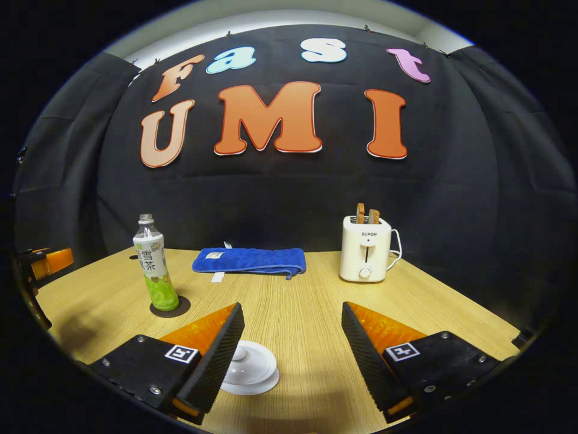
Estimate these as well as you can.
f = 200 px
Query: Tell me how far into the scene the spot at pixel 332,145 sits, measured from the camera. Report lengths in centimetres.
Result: The estimated depth of the spot at pixel 332,145 from the camera is 73.6 cm.
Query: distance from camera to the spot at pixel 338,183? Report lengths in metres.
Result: In this image, the depth of the spot at pixel 338,183 is roughly 0.771 m.
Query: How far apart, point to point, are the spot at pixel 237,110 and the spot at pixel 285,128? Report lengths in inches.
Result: Going straight from the spot at pixel 237,110 to the spot at pixel 285,128 covers 9.0 in.
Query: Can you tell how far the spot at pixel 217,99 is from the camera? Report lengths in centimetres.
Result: Seen from the camera, the spot at pixel 217,99 lies at a depth of 67.4 cm.
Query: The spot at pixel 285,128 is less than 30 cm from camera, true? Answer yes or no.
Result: No.
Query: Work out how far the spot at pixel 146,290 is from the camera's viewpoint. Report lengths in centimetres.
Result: From where the picture was taken, the spot at pixel 146,290 is about 40.4 cm away.
